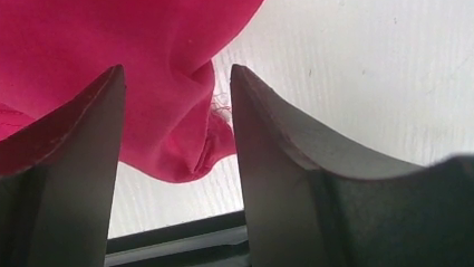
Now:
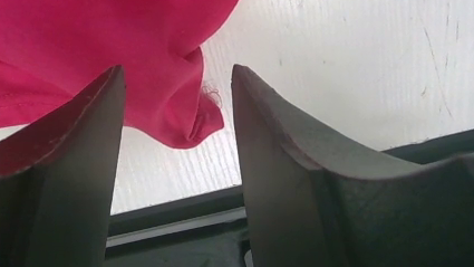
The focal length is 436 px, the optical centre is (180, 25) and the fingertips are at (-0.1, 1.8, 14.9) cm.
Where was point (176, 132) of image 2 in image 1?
[179, 162]
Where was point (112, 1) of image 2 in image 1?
[94, 1]
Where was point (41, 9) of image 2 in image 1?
out of view
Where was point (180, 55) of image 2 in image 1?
[185, 73]
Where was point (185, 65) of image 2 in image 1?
[192, 86]
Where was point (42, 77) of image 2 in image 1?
[3, 101]
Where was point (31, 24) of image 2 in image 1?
out of view
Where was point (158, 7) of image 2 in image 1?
[158, 8]
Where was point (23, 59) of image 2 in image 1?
out of view
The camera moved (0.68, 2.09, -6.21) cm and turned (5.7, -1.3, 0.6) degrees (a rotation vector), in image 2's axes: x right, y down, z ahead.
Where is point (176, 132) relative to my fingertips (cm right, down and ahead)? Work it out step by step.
Same point in image 1: (179, 162)
Lens distortion: small
With the camera's turn undone = (179, 162) rotated by (-5.7, 1.3, -0.6) degrees = (191, 211)
Shift in y = 211 − 132 = 79 px
Pixels from centre = 211 − 25 = 186 px
Depth = (focal length × move down − pixels from centre × move ahead) / shift = (436 × 2.09 − 186 × (-6.21)) / 79 = (911.24 − (-1155.06)) / 79 = 2066.3 / 79 = 26.2 cm
Right of the camera = (x − centre x) × depth / focal length = (176 − 180) × 26.2 / 436 = -0.2 cm
Down from the camera = (y − centre y) × depth / focal length = (132 − 25) × 26.2 / 436 = 6.4 cm
Offset = (right, down, depth) − fingertips = (-0.2, 6.4, 26.2) − (-0.1, 1.8, 14.9) = (-0.1, 4.6, 11.3) cm
Would closing now pinch that exact spot? no
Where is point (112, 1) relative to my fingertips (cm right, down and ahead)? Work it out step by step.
Same point in image 1: (94, 1)
Lens distortion: small
With the camera's turn undone = (94, 1) rotated by (-5.7, 1.3, -0.6) degrees = (104, 45)
Shift in y = 45 − 1 = 44 px
Pixels from centre = 45 − 25 = 20 px
Depth = (focal length × move down − pixels from centre × move ahead) / shift = (436 × 2.09 − 20 × (-6.21)) / 44 = (911.24 − (-124.2)) / 44 = 1035.44 / 44 = 23.5 cm
Right of the camera = (x − centre x) × depth / focal length = (112 − 180) × 23.5 / 436 = -3.7 cm
Down from the camera = (y − centre y) × depth / focal length = (1 − 25) × 23.5 / 436 = -1.3 cm
Offset = (right, down, depth) − fingertips = (-3.7, -1.3, 23.5) − (-0.1, 1.8, 14.9) = (-3.6, -3.1, 8.6) cm
Would closing now pinch that exact spot? no
